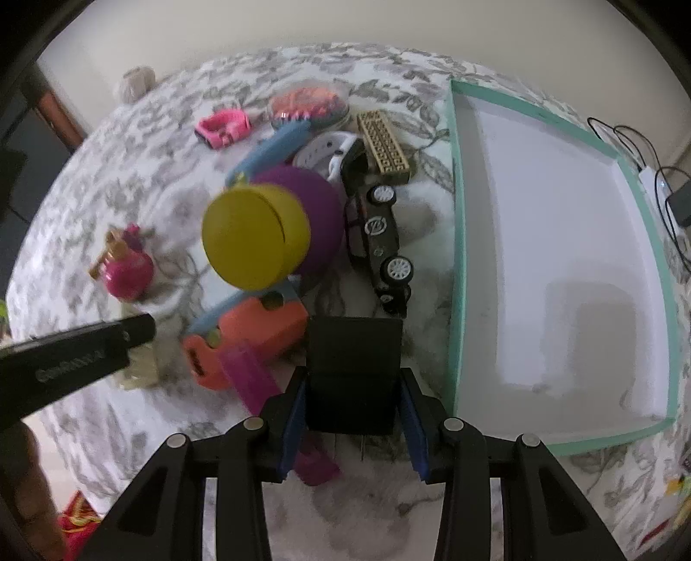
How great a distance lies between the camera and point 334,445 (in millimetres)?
121

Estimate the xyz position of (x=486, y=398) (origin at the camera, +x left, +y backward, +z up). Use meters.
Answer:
(-0.071, -0.120, -0.049)

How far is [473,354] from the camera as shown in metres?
0.13

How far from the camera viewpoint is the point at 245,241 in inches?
3.75

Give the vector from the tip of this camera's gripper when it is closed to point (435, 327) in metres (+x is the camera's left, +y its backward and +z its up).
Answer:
(-0.044, -0.006, 0.024)

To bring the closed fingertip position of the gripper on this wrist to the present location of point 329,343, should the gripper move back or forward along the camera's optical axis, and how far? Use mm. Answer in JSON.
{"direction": "back", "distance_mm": 24}

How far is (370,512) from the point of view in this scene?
4.22 inches

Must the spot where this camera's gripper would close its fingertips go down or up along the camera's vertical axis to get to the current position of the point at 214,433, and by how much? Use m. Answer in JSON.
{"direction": "down", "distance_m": 0.037}

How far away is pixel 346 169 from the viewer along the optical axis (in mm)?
141

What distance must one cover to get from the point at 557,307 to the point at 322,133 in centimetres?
20.9

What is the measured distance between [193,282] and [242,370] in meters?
0.08

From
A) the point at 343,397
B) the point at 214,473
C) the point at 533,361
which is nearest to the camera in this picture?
the point at 214,473

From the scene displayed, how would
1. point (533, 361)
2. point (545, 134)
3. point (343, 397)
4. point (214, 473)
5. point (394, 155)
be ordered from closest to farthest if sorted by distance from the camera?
point (214, 473)
point (343, 397)
point (533, 361)
point (394, 155)
point (545, 134)

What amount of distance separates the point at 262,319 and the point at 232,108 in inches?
10.57

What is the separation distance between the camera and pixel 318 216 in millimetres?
114

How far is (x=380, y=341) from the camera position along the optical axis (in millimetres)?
105

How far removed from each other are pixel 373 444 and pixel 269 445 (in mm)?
68

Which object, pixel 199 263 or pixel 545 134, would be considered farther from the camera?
pixel 545 134

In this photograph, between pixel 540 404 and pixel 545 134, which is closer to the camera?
pixel 540 404

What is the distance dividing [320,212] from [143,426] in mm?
178

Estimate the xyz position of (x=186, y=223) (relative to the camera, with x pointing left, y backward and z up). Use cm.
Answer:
(12.6, -17.0, 6.2)

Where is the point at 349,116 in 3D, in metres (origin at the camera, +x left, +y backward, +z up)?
(0.001, -0.184, 0.159)

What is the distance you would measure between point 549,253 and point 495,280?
0.06m

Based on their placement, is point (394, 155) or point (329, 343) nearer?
point (329, 343)

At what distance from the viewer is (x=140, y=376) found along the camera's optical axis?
11.8cm

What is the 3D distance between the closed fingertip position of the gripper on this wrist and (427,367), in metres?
0.04

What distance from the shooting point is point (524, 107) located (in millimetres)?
166
